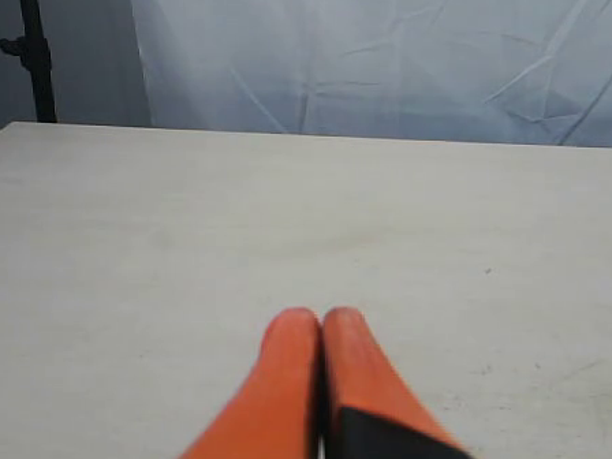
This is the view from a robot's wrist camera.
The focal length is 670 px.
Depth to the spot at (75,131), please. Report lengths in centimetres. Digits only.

69.2

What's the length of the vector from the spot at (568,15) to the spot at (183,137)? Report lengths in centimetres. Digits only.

40.4

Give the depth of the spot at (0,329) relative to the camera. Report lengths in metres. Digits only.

0.432

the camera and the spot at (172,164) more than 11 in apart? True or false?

true

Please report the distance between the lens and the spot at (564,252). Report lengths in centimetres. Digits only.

50.2

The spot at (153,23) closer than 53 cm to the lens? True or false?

false

